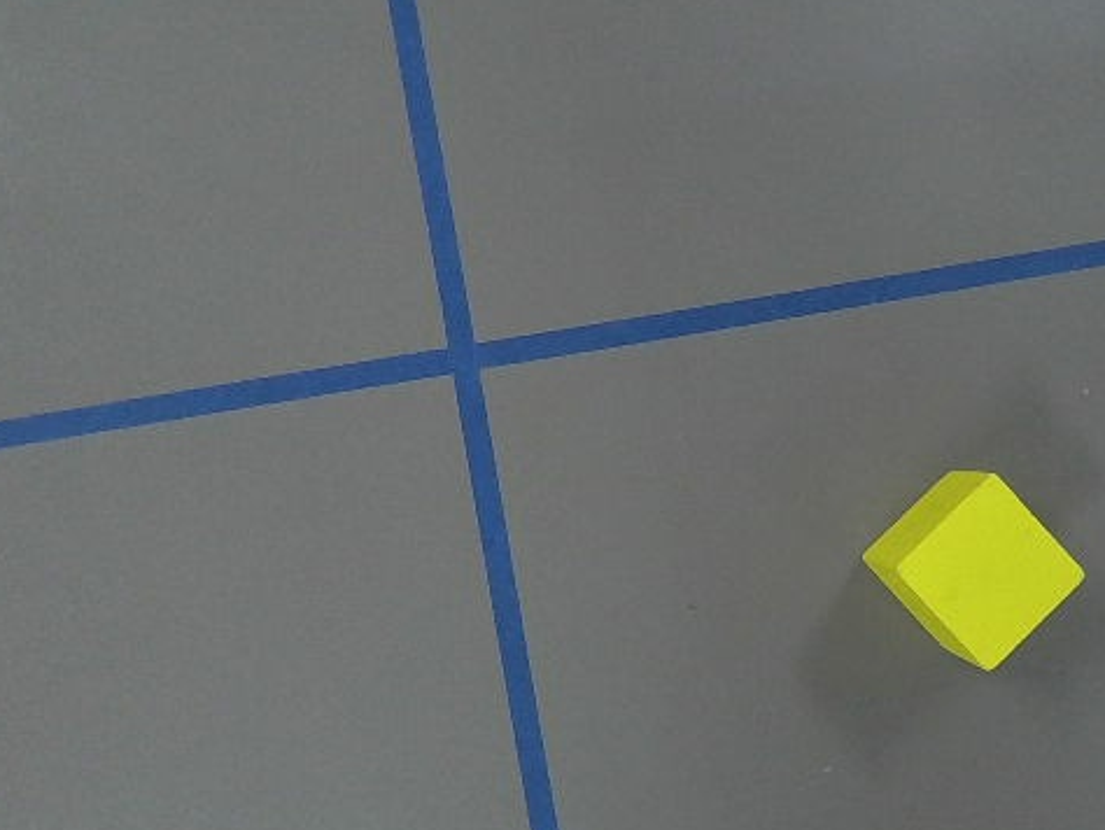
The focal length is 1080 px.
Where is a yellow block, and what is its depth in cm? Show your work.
Position in the image: (973, 563)
Edges: (917, 504), (1034, 627)
Size in the image = sqrt((1034 - 917)**2 + (627 - 504)**2) = 170 px
Physical size ~ 6.2 cm
Depth = focal length * physical size / size in the image = 1080 * 6.2 / 170 = 39.4 cm
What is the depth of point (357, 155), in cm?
40.8
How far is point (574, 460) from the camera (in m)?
0.413
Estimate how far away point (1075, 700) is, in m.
0.429
